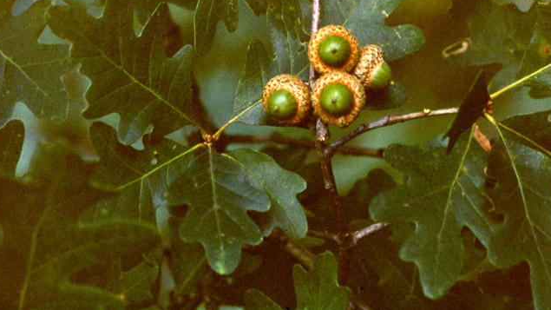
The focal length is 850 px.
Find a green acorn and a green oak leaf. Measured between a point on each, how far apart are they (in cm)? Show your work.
Green acorn: pixel (337, 98), depth ~ 26.2 cm
Green oak leaf: pixel (129, 64), depth ~ 26.4 cm
Difference across the image ~ 6.6 cm
Depth difference = 26.4 - 26.2 = 0.2 cm
Straight-line distance = sqrt(difference across the image**2 + depth difference**2) = sqrt(6.6**2 + 0.2**2) = 6.6 cm
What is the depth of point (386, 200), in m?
0.255
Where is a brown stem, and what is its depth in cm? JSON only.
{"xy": [389, 122], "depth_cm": 26.8}
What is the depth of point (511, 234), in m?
0.255
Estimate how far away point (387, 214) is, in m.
0.253
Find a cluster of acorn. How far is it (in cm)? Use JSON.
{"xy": [331, 81], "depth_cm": 26.7}
